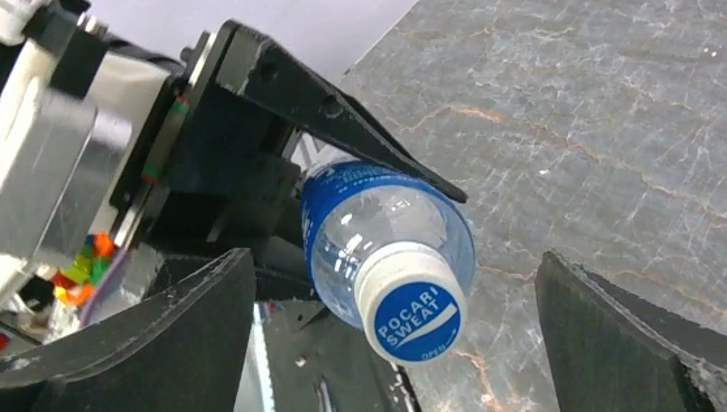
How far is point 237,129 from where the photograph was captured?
0.214 metres

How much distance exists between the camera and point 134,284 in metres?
0.192

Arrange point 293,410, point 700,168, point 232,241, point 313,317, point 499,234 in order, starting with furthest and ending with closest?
point 313,317
point 293,410
point 499,234
point 700,168
point 232,241

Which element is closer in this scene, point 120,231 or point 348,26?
point 120,231

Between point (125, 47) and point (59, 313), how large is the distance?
836 millimetres

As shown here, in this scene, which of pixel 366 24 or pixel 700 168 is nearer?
pixel 700 168

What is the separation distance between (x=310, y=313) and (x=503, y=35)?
1.009 feet

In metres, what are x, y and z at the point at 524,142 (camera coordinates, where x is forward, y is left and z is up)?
(0.424, -0.124, 0.049)

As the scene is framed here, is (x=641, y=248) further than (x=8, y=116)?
Yes

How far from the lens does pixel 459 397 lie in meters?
0.346

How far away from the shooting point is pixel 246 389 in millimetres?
500

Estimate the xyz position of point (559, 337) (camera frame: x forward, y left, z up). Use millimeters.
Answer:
(124, -44, -29)

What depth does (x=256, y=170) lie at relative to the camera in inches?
9.44

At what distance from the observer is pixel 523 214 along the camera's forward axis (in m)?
0.387

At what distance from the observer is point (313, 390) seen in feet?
1.435

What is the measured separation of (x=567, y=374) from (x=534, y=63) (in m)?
0.393

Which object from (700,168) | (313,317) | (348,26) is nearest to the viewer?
(700,168)

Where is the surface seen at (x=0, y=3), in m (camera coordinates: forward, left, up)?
(0.133, 0.083, 0.046)

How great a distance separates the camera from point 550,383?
1.011 feet

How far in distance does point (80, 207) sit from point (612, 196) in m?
0.302

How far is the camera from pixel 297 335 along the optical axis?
0.486 meters

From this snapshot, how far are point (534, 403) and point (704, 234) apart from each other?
131 millimetres

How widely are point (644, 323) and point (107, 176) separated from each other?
125mm
